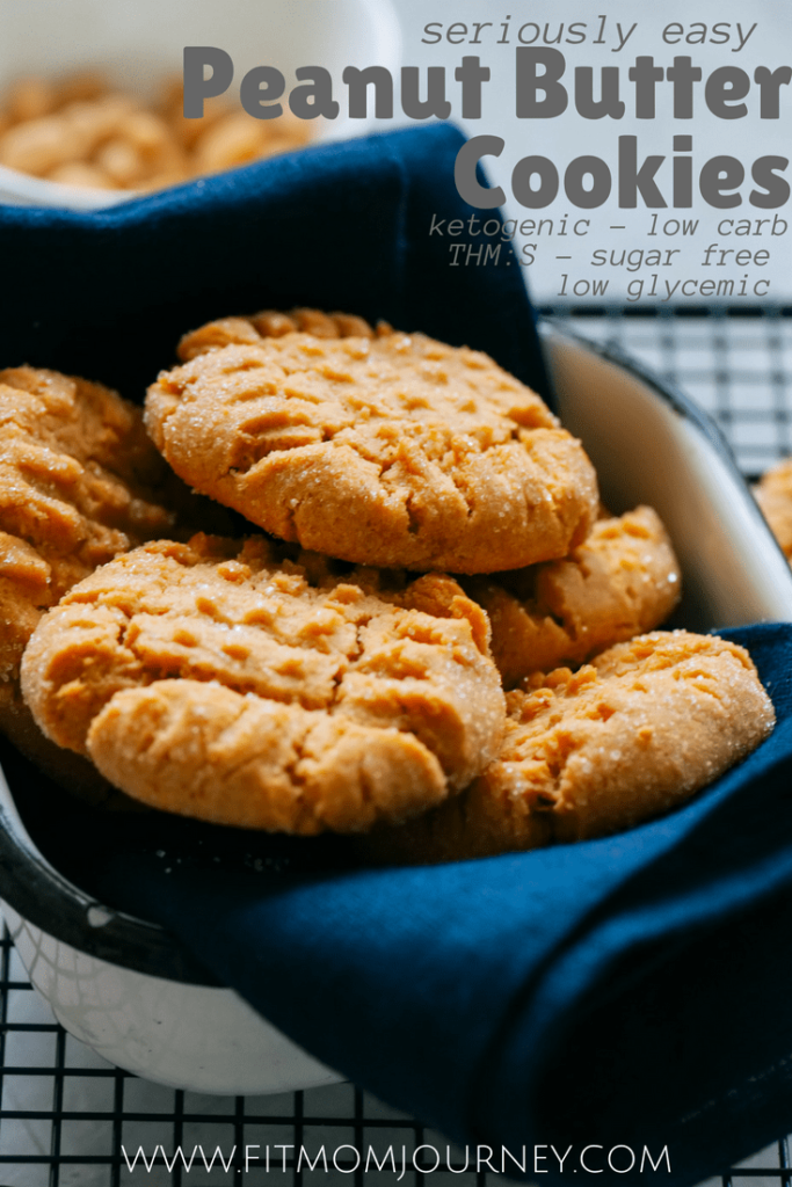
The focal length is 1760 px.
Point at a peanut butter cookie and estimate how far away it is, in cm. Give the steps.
Location: (268, 685)
Edges: (27, 656), (503, 713)
Size in pixels = √((503 - 27)² + (713 - 656)²) = 479 px
Real size ≈ 6.1 cm
Depth = focal length · real size / size in pixels = 1760 · 6.1 / 479 = 22.4 cm
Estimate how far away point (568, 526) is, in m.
0.251
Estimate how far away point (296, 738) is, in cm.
21.7
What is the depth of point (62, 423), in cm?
26.2
